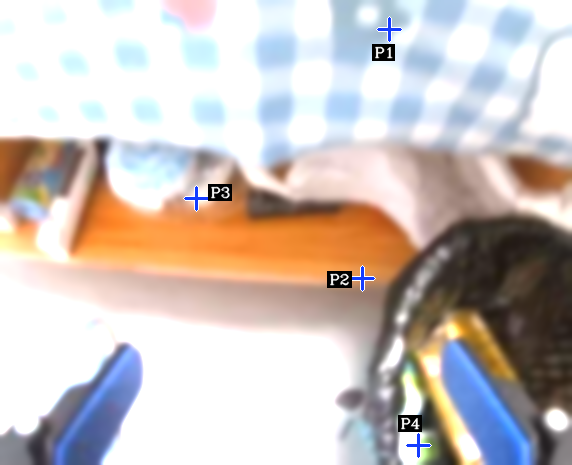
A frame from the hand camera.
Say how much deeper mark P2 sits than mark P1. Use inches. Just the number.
9.1

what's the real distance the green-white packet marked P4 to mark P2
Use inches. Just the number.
8.6

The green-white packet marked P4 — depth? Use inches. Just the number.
14.2

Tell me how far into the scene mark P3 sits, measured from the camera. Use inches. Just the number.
14.2

